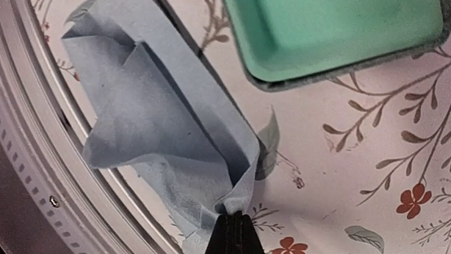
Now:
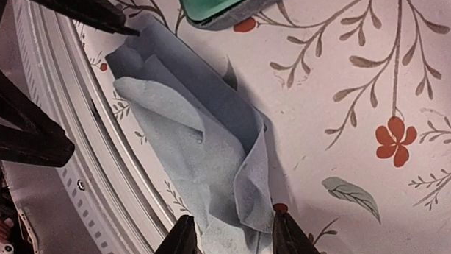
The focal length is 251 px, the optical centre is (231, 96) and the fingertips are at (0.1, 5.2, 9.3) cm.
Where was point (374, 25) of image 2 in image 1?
[431, 105]
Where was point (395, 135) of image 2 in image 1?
[415, 196]
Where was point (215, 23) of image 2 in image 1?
[288, 89]
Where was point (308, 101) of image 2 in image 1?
[352, 166]
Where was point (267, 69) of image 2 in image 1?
[318, 130]
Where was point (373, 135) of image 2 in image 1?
[398, 197]
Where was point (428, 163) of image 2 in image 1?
[431, 216]
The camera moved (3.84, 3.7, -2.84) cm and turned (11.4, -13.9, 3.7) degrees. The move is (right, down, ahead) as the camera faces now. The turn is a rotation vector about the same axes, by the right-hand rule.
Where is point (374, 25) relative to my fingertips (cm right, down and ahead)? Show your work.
In image 1: (431, 105)
Lens distortion: too large to triangulate
Depth ≈ 8.0 cm
Right of the camera ≈ 5.3 cm
Down from the camera ≈ -2.6 cm
From the fingertips = (right, down, depth) − fingertips = (5.3, -2.6, 8.0) − (0.1, 5.2, 9.3) = (5.2, -7.8, -1.3) cm
Is that point where the fingertips would close? no
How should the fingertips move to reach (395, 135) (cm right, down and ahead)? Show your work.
In image 1: (415, 196)
Lens distortion: too large to triangulate
Depth ≈ 8.0 cm
Right of the camera ≈ 6.2 cm
Down from the camera ≈ 1.5 cm
From the fingertips = (right, down, depth) − fingertips = (6.2, 1.5, 8.0) − (0.1, 5.2, 9.3) = (6.1, -3.7, -1.3) cm
Is that point where the fingertips would close? no
